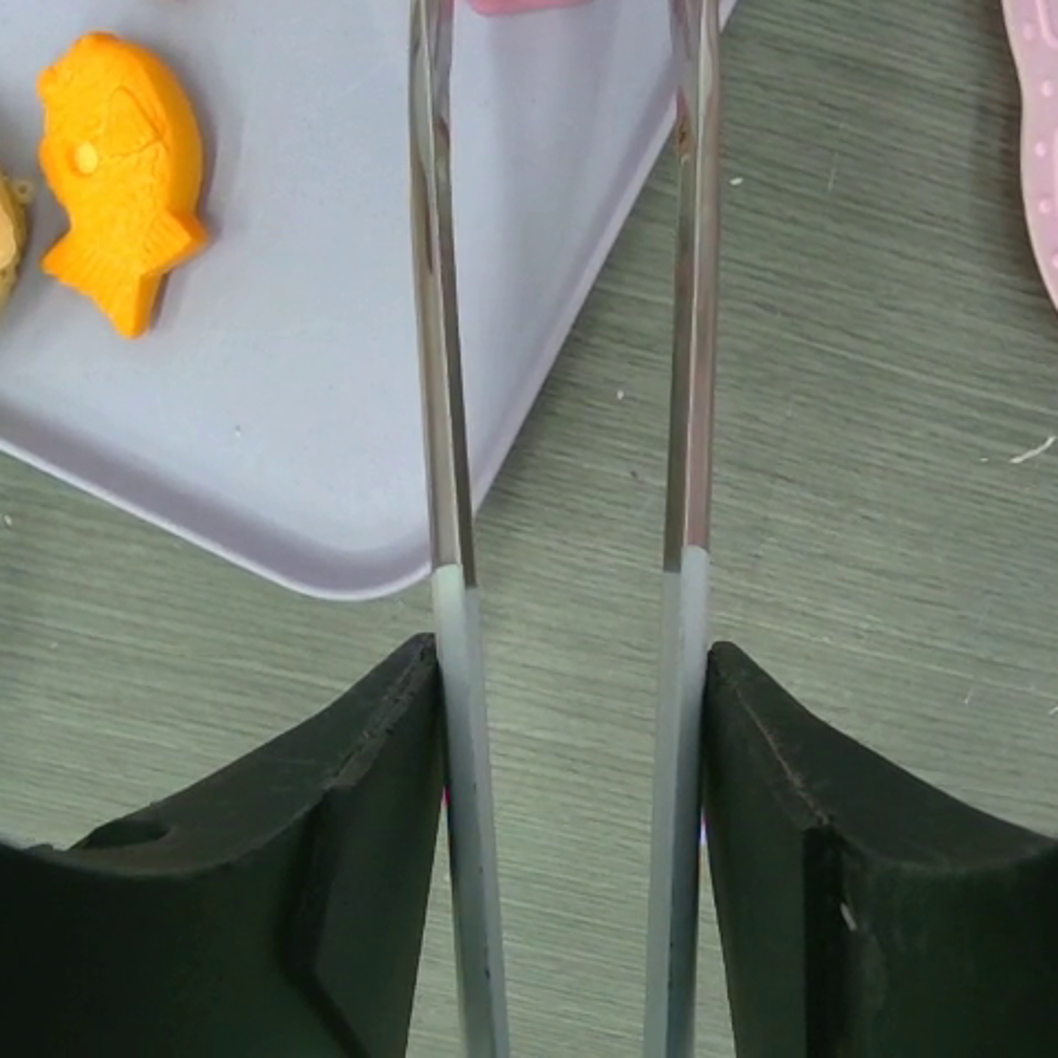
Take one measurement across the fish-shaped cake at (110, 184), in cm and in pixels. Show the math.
Real size ≈ 3.4 cm
Edges: (49, 186), (201, 182)
Apparent size = √((201 − 49)² + (186 − 182)²) = 152 px
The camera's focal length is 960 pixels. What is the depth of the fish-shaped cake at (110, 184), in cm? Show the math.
Depth = focal length × real size ÷ apparent size = 960 × 3.4 ÷ 152 = 21.5 cm
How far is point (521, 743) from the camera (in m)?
0.26
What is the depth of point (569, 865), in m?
0.27
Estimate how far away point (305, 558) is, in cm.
24.2
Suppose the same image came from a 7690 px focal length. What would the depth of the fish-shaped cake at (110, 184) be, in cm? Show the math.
Depth = focal length × real size ÷ apparent size = 7690 × 3.4 ÷ 152 = 172.0 cm
